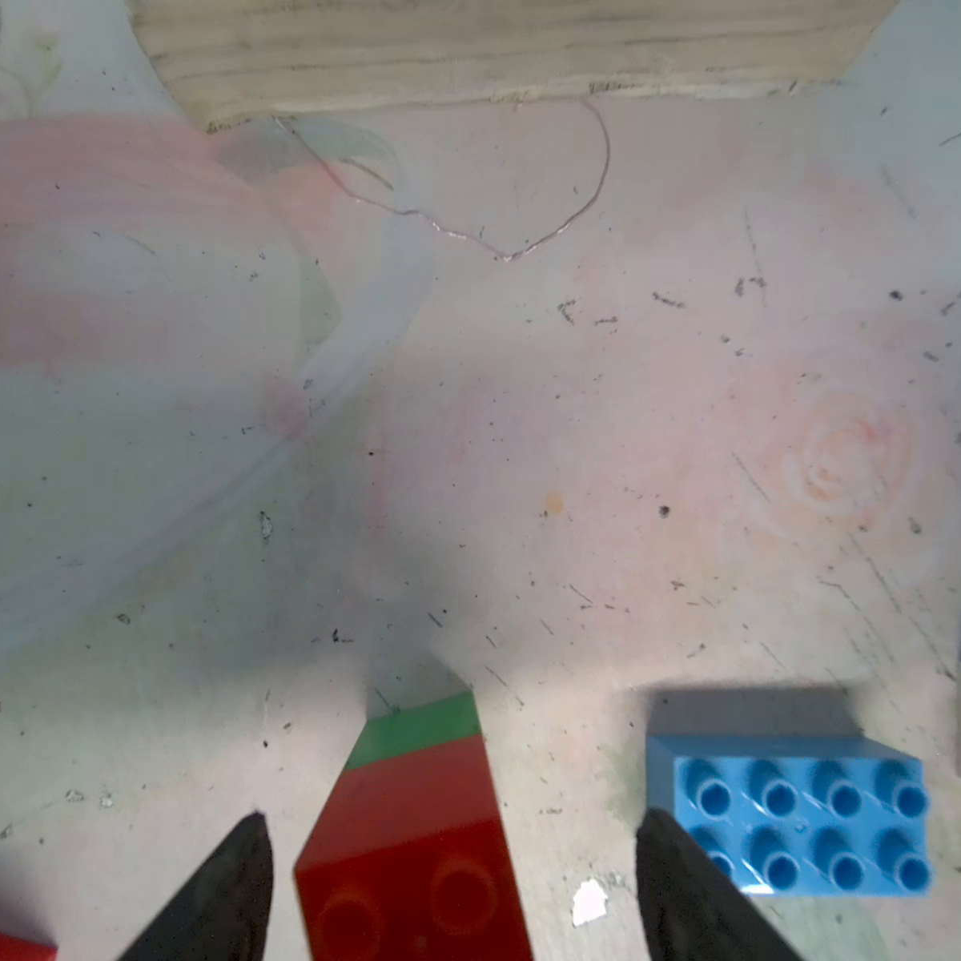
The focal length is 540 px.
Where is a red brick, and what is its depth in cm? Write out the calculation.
Pixel: (409, 883)
Edge pixels: (299, 893), (506, 846)
Size in the image = √((506 − 299)² + (893 − 846)²) = 212 px
Physical size ≈ 3.0 cm
Depth = focal length × physical size ÷ size in the image = 540 × 3.0 ÷ 212 = 7.6 cm
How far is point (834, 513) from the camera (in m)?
0.156
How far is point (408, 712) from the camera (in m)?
0.149
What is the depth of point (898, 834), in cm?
13.4
